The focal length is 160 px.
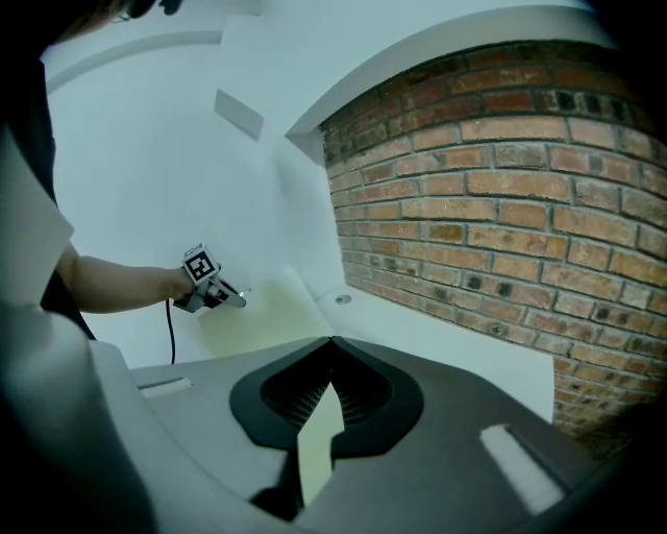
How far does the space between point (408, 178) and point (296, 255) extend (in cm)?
45.7

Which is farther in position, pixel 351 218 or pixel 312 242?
pixel 312 242

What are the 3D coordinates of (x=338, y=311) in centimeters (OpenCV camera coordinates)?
(1.4, 18.1, 57.0)

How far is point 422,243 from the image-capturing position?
39.9 cm

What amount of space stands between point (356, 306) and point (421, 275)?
26.0 cm

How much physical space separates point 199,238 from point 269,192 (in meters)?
0.334

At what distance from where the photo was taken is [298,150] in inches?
20.06

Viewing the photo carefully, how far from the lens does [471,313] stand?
0.336m

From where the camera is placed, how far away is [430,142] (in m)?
0.281

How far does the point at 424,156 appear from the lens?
309 millimetres

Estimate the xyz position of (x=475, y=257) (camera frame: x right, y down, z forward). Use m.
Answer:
(0.336, -0.014, 0.298)

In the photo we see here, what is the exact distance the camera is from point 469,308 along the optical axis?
1.108 ft

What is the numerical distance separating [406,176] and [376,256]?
0.275 metres

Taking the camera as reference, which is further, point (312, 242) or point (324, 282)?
point (324, 282)

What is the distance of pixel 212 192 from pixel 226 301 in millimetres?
446

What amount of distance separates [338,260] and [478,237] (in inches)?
20.80

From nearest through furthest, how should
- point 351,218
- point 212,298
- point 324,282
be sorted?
1. point 212,298
2. point 351,218
3. point 324,282

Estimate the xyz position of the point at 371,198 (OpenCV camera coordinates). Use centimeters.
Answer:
(12.0, -20.7, 47.7)

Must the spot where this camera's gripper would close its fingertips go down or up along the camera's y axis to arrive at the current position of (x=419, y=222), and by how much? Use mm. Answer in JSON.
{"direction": "up", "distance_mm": 162}

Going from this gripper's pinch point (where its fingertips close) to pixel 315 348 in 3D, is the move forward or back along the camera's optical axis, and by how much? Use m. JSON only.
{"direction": "back", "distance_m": 0.018}

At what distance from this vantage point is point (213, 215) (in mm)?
509

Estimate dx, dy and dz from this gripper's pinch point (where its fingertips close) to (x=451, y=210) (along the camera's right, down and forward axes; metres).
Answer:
(0.285, -0.178, 0.204)

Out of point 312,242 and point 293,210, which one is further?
point 312,242

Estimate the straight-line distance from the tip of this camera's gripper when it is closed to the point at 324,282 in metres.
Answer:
0.585

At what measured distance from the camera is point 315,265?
2.130 feet

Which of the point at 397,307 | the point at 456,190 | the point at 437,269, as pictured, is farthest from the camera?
the point at 397,307

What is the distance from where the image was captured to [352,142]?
440mm
